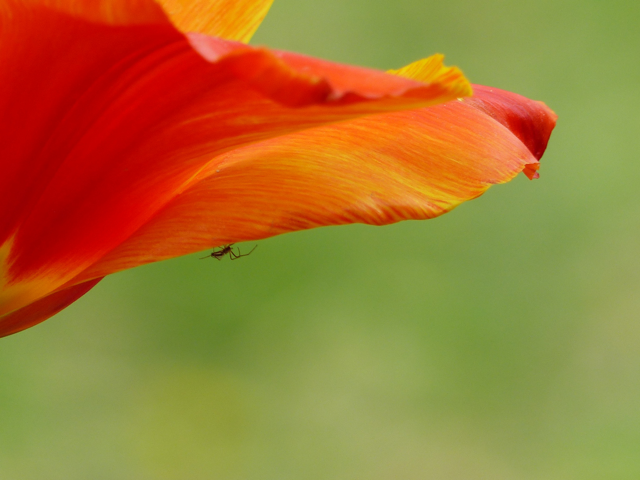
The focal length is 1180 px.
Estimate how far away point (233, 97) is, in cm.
13.0
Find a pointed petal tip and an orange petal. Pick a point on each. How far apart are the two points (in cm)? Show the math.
Pointed petal tip: pixel (436, 74), depth ≈ 12.0 cm
Orange petal: pixel (342, 178), depth ≈ 14.9 cm
Difference in the image plane ≈ 1.3 cm
Depth difference = 14.9 − 12.0 = 2.9 cm
Distance = √(difference in the image plane² + depth difference²) = √(1.3² + 2.9²) = 3.2 cm
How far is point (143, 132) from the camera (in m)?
0.138
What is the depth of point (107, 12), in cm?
12.2
